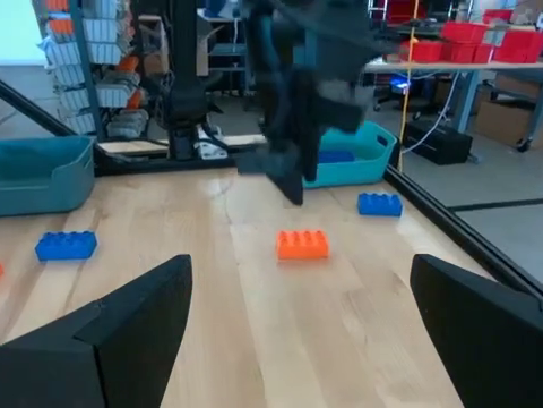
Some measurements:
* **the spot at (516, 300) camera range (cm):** 7.4
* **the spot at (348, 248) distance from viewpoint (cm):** 47.6
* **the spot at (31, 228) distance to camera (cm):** 50.1
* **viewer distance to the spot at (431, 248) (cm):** 47.7
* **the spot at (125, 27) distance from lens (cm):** 257.4
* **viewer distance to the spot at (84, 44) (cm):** 229.8
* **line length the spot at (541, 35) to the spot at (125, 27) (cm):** 296.6
